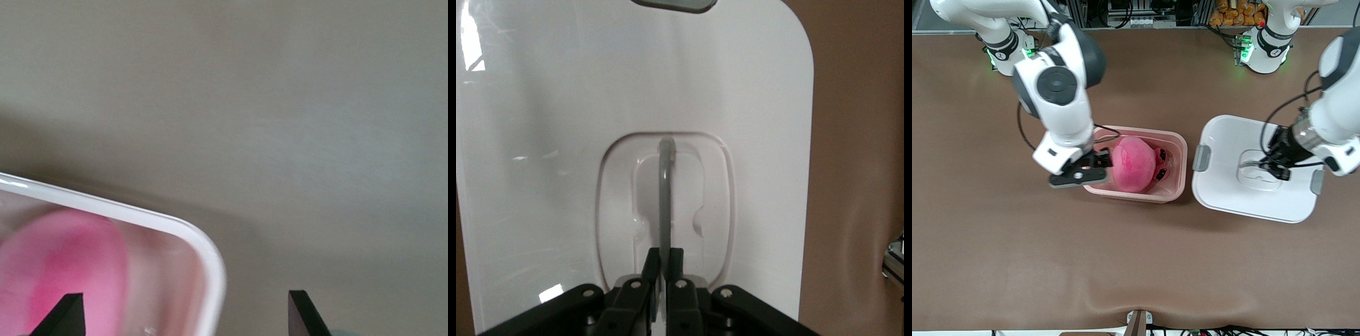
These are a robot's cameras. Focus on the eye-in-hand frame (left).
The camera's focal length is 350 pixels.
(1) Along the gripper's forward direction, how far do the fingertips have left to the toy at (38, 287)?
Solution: That'd be 14.3 centimetres.
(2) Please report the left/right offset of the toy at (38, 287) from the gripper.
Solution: Should be 14.3 centimetres to the left.
